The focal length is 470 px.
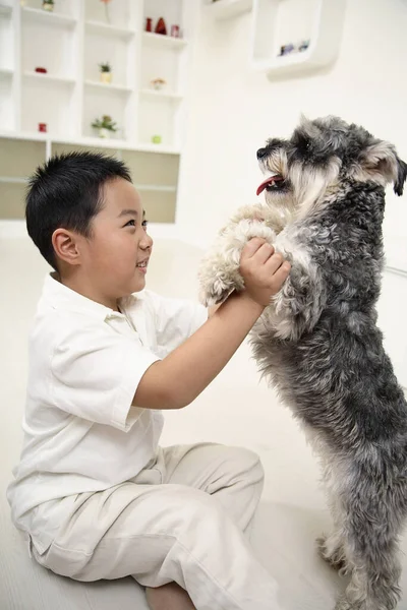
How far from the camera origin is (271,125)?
372 cm

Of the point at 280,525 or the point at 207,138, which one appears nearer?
the point at 280,525

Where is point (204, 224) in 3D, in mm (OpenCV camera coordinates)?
(5, -821, 4785)

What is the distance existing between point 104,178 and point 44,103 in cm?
410

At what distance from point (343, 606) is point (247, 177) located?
3461mm

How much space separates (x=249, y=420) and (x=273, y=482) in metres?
0.36

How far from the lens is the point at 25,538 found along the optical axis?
116 centimetres

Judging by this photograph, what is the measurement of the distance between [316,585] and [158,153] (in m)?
4.50

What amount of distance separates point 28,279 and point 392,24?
2723 mm

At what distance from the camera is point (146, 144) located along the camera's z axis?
4816 millimetres

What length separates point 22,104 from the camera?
175 inches

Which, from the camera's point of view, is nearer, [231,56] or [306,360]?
[306,360]

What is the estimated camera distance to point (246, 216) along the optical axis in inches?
45.1

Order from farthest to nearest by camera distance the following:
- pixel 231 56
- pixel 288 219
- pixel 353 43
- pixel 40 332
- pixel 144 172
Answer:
pixel 144 172
pixel 231 56
pixel 353 43
pixel 288 219
pixel 40 332

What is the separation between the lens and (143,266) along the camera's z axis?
1.11 metres

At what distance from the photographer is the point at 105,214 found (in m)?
1.04

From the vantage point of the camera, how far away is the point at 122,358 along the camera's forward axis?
2.99ft

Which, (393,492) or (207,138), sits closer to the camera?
(393,492)

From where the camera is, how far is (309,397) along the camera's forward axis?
1.04 meters

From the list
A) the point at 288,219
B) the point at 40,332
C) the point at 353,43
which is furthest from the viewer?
the point at 353,43

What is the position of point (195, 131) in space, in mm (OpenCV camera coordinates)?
(-78, -1783, 4848)

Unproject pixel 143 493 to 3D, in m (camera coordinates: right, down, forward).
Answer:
(-0.13, 0.41, 1.02)

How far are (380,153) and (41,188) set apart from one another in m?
0.77
